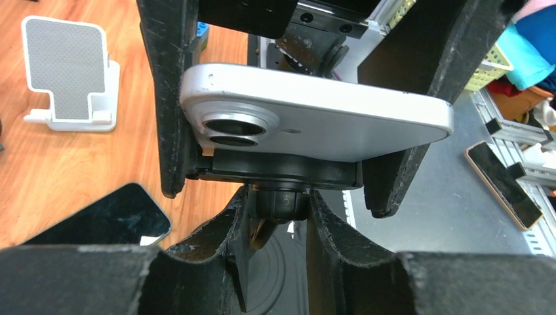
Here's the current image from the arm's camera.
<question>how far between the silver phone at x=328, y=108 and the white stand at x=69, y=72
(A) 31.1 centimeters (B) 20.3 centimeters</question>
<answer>(A) 31.1 centimeters</answer>
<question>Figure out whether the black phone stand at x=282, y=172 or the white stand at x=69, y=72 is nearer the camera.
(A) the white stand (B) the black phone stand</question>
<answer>(B) the black phone stand</answer>
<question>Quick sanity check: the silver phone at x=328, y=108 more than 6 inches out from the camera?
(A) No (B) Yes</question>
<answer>(A) No</answer>
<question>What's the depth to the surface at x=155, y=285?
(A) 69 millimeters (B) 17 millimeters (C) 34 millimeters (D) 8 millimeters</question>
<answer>(C) 34 millimeters</answer>
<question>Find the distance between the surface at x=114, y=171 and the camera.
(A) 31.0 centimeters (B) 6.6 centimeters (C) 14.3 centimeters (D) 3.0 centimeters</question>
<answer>(A) 31.0 centimeters</answer>
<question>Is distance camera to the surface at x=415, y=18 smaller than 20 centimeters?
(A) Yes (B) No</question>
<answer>(A) Yes</answer>
